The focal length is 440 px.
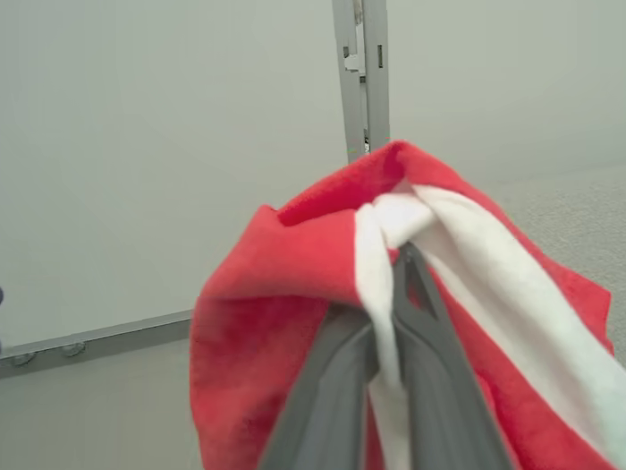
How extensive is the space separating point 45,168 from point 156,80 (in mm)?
211

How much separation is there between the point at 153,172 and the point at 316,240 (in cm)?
66.8

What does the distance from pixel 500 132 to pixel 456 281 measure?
2.485 ft

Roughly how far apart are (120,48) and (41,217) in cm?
28.8

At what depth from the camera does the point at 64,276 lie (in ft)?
2.54

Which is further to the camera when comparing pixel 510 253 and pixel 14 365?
pixel 14 365

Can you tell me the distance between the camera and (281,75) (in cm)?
67.4

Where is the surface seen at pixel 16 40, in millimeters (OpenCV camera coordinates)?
(-387, -255, 605)

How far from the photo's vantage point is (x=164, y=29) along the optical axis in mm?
623

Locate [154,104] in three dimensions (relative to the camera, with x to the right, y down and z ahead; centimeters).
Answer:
(-23.0, -19.2, 66.9)

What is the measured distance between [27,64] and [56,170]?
15.2 centimetres

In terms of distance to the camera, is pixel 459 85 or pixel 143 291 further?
pixel 143 291

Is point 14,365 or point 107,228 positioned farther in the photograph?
point 14,365

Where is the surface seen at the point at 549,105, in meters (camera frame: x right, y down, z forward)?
(0.436, -0.240, 0.755)

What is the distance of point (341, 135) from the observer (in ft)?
2.40

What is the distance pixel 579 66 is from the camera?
72.6 centimetres

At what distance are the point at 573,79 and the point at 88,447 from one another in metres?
1.01

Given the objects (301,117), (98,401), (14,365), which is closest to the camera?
(301,117)

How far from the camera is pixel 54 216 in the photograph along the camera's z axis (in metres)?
0.72

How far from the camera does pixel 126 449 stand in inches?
27.59

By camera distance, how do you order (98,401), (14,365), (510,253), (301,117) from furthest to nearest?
(14,365) → (98,401) → (301,117) → (510,253)

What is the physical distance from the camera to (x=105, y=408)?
2.551 feet

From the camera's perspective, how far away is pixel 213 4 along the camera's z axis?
617mm
